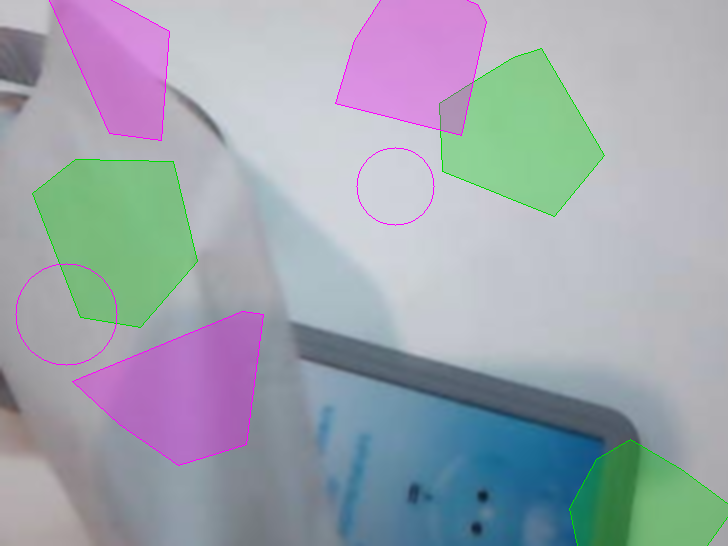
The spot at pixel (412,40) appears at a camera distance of 11.9 in.
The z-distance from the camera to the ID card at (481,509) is 9.9 in.
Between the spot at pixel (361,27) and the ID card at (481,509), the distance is 5.8 in.
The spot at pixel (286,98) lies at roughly 11.6 in from the camera.
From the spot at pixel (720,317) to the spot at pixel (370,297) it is 3.7 in.
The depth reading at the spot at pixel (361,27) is 12.0 in.
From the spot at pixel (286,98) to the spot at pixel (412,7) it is 2.0 in.
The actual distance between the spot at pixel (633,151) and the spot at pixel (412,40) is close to 2.9 in.
